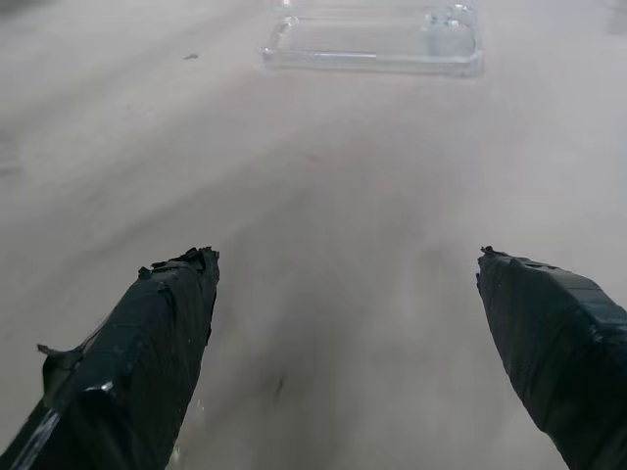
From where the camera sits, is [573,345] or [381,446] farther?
[381,446]

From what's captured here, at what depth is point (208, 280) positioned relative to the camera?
0.312 feet

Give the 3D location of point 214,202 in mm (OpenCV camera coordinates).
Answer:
(-38, -13, 156)

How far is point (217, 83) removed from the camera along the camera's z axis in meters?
0.210

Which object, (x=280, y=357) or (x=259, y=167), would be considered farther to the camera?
(x=259, y=167)

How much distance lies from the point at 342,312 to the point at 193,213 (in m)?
0.073

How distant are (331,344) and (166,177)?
104 mm

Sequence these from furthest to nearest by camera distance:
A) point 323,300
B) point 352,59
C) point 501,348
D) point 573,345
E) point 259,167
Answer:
point 352,59, point 259,167, point 323,300, point 501,348, point 573,345

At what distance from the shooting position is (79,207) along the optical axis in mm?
161

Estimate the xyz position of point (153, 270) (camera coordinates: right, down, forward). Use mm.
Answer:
(-33, 8, 82)

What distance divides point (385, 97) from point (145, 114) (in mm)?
123

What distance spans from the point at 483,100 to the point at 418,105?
0.031m

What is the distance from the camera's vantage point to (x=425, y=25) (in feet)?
0.745

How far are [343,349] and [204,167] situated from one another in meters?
0.101

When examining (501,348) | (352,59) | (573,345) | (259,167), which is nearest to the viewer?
(573,345)

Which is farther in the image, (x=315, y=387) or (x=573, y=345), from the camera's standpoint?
(x=315, y=387)

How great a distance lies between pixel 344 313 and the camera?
12.0 centimetres

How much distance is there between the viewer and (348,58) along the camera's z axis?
217mm

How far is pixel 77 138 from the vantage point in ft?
0.622

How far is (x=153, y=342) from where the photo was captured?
0.064 m

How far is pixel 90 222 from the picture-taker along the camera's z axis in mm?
155

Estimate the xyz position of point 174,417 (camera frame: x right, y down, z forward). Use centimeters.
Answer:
(-2.5, 3.4, 7.1)
